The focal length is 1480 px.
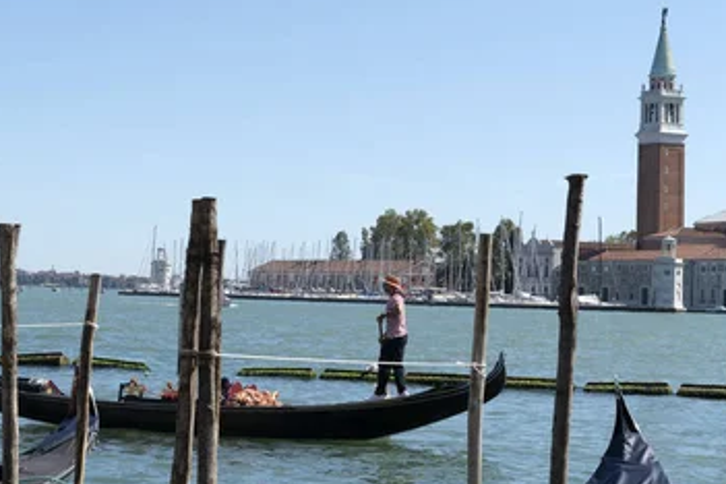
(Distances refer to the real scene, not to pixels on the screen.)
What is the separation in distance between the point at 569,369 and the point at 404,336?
8.58 m

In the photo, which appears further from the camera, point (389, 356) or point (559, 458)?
point (389, 356)

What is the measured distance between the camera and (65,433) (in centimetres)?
965

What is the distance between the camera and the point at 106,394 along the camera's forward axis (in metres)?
21.7

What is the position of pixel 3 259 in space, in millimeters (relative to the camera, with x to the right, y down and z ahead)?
(-1849, 90, 7538)

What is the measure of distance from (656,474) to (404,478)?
591cm

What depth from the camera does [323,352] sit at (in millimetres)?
38272

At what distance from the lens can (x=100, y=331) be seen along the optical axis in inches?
1953

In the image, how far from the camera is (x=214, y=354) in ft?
18.8

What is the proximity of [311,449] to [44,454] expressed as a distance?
224 inches

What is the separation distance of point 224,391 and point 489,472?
10.2 ft

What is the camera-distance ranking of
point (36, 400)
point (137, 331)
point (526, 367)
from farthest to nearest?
point (137, 331) → point (526, 367) → point (36, 400)

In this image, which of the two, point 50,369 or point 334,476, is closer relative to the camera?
point 334,476

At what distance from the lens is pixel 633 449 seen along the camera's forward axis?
26.2ft

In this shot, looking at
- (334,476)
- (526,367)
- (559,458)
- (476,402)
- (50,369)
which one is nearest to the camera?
(559,458)

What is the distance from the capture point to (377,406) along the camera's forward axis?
583 inches

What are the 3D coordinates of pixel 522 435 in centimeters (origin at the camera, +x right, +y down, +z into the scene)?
(190, 231, 1770)

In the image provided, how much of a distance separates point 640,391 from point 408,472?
39.1 ft

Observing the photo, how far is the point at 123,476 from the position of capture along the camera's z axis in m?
12.5

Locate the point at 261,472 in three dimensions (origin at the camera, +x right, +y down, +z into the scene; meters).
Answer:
(-0.90, 2.06, 13.16)

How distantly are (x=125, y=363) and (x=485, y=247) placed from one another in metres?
18.7

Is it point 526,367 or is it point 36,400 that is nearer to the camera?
point 36,400

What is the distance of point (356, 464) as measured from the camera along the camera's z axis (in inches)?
556
